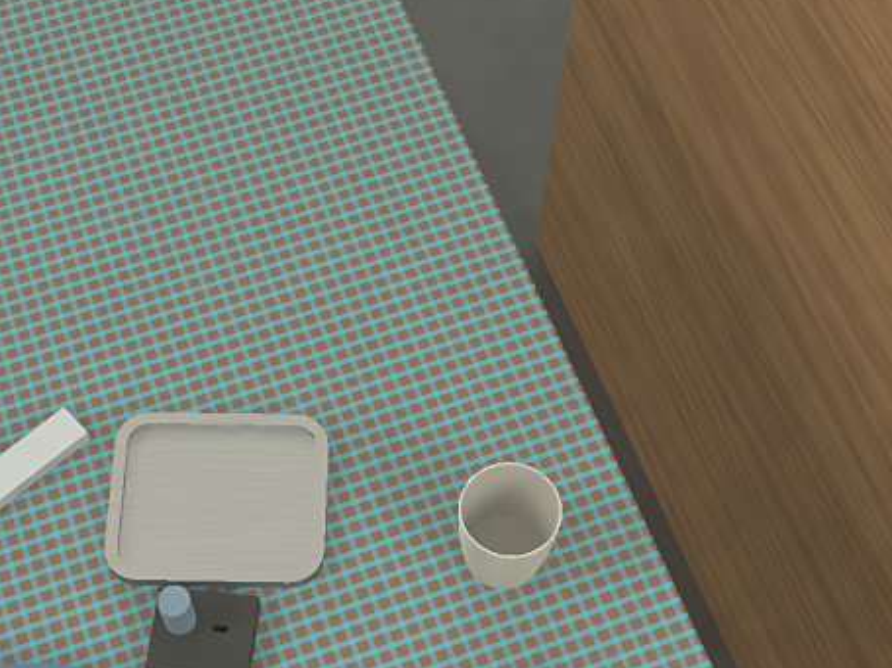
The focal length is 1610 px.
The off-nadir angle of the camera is 29°.
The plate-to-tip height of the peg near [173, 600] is 3.3 centimetres.
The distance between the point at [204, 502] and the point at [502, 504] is 18.3 centimetres.
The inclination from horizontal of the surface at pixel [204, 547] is 0°.
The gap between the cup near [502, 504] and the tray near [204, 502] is 8.2 centimetres.
